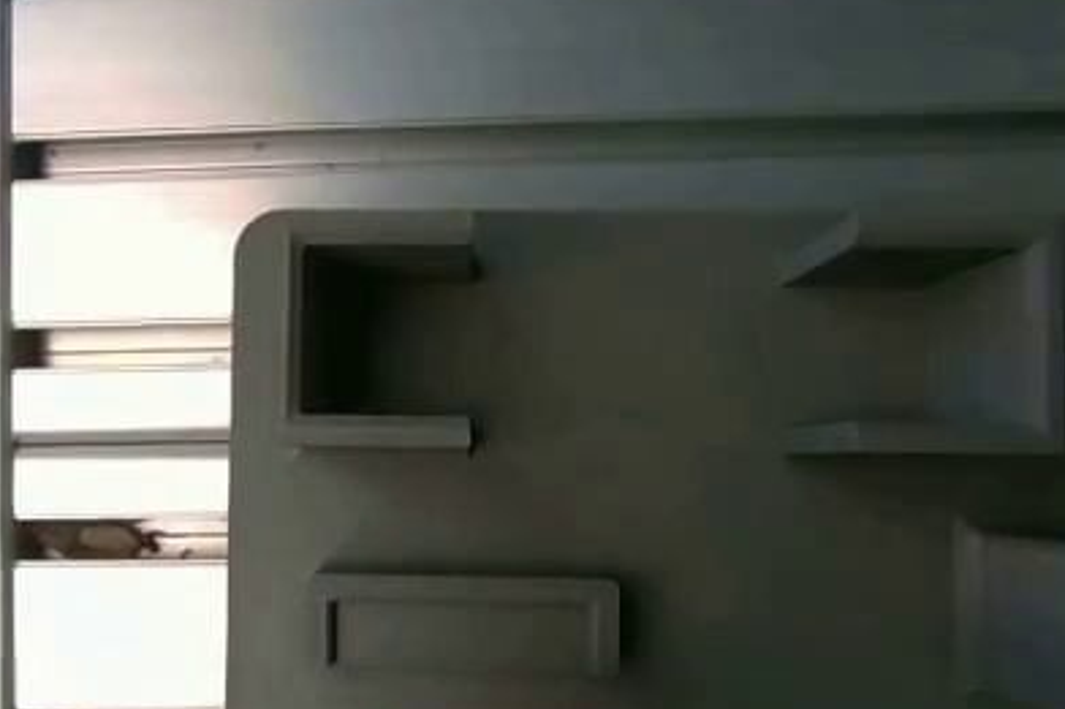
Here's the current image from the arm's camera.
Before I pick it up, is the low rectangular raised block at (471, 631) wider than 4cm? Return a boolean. false
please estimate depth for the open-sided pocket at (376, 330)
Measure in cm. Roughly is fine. 21
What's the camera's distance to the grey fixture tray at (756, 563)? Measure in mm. 207
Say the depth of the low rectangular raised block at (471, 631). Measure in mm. 202
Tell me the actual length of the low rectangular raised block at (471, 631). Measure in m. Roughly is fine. 0.06
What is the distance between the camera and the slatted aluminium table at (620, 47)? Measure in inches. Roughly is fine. 9
